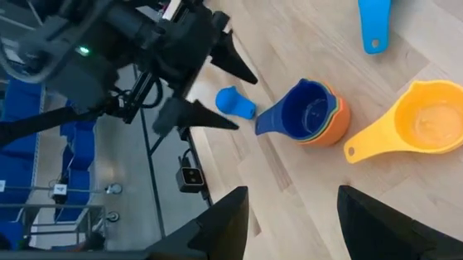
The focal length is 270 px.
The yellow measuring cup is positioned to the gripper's right.
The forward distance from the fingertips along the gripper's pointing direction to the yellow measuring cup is 18.4 centimetres.
